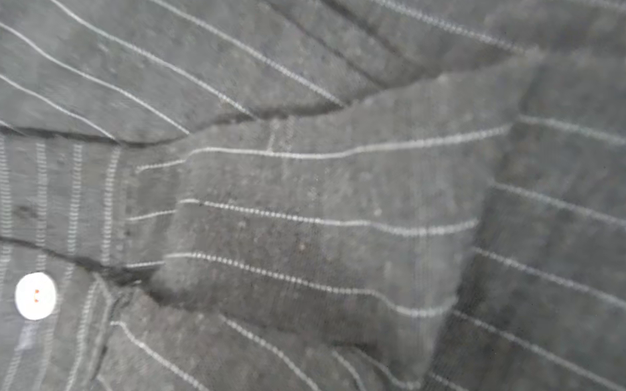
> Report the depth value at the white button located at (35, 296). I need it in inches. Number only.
4.0
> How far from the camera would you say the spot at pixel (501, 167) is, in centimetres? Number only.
9.4
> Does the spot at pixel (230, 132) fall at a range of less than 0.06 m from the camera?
No.
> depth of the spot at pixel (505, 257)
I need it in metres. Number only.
0.095
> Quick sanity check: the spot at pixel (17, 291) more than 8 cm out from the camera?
Yes.
